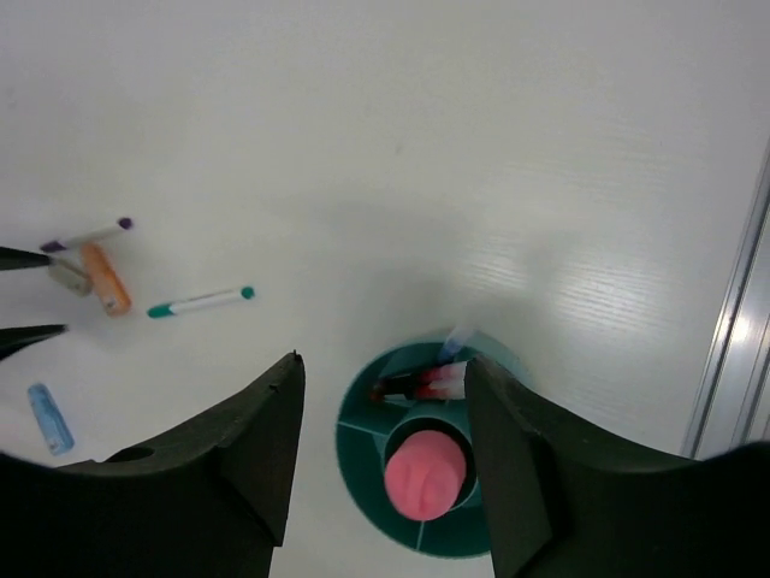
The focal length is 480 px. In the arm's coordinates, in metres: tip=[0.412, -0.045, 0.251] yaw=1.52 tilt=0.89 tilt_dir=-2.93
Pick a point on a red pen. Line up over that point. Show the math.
Red pen: at (409, 388)
Spot straight below the gripper: (479, 318)
Gap right in the image: about -0.041 m
Gap up in the image: about -0.046 m
Image right, in the arm's axes = (cos(yaw), sin(yaw)) = (cos(1.52), sin(1.52)) = (0.051, 0.999)
Image up, in the arm's axes = (-sin(yaw), cos(yaw)) = (-0.999, 0.051)
Move = gap right * image right + gap up * image up = -0.041 * (0.051, 0.999) + (-0.046) * (-0.999, 0.051) = (0.044, -0.043) m
Target = tip + move = (0.412, -0.045) + (0.044, -0.043) = (0.456, -0.088) m
Distance to move = sqrt(0.044^2 + (-0.043)^2) = 0.062 m
Lined up to begin with (within 0.02 m)? 0.062 >= 0.02, so no
